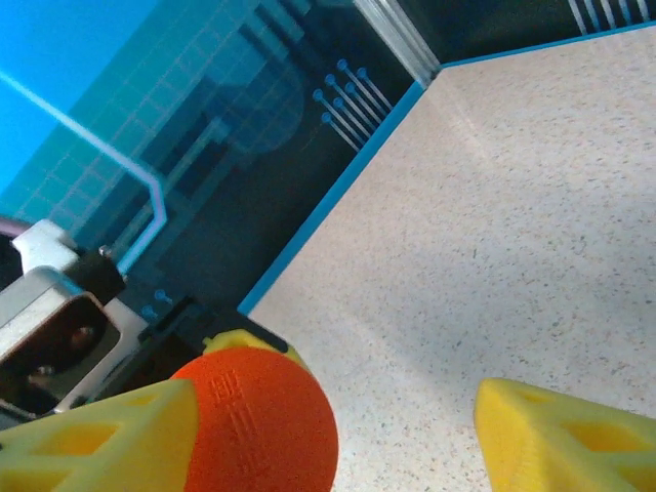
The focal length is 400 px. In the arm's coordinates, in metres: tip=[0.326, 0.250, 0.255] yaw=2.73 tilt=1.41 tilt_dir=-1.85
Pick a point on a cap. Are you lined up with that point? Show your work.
Cap: pixel (261, 420)
Going straight down, the gripper lands: below the image
Gap right in the image ≈ -0.026 m
Gap up in the image ≈ 0.005 m
Image right, in the arm's axes = (cos(yaw), sin(yaw)) = (cos(2.73), sin(2.73)) = (-0.916, 0.400)
Image up, in the arm's axes = (-sin(yaw), cos(yaw)) = (-0.400, -0.916)
Move = gap right × image right + gap up × image up = -0.026 × (-0.916, 0.400) + 0.005 × (-0.400, -0.916) = (0.022, -0.015) m
New position = tip + move = (0.326, 0.250) + (0.022, -0.015) = (0.348, 0.235) m
Length of the move = √(0.022² + (-0.015)²) = 0.027 m
Lined up (within 0.02 m)? 0.027 ≥ 0.02, so no
